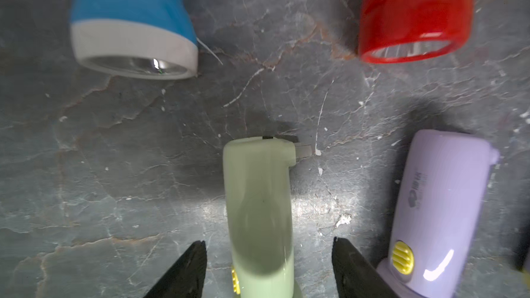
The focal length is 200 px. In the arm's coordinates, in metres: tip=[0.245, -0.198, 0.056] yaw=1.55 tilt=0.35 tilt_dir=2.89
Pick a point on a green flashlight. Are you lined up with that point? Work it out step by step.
Green flashlight: at (259, 205)
Going straight down, the gripper lands at: (269, 246)
Error right in the picture ≈ -0.004 m
Error up in the picture ≈ 0.020 m
Picture right, in the arm's axes = (cos(yaw), sin(yaw)) = (cos(1.55), sin(1.55)) = (0.021, 1.000)
Picture up, in the arm's axes = (-sin(yaw), cos(yaw)) = (-1.000, 0.021)
Move = error right × picture right + error up × picture up = -0.004 × (0.021, 1.000) + 0.020 × (-1.000, 0.021) = (-0.020, -0.004) m
Target = tip + move = (0.245, -0.198) + (-0.020, -0.004) = (0.225, -0.202) m
Length of the move = √((-0.020)² + (-0.004)²) = 0.02040 m
Lined up (within 0.02 m)? 0.02040 ≥ 0.02, so no
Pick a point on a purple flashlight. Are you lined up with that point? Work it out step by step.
Purple flashlight: at (442, 217)
Going straight down, the gripper lands at: (269, 246)
Error right in the picture ≈ 0.093 m
Error up in the picture ≈ 0.010 m
Picture right, in the arm's axes = (cos(yaw), sin(yaw)) = (cos(1.55), sin(1.55)) = (0.021, 1.000)
Picture up, in the arm's axes = (-sin(yaw), cos(yaw)) = (-1.000, 0.021)
Move = error right × picture right + error up × picture up = 0.093 × (0.021, 1.000) + 0.010 × (-1.000, 0.021) = (-0.008, 0.093) m
Target = tip + move = (0.245, -0.198) + (-0.008, 0.093) = (0.237, -0.105) m
Length of the move = √((-0.008)² + 0.093²) = 0.093 m
Lined up (within 0.02 m)? 0.093 ≥ 0.02, so no
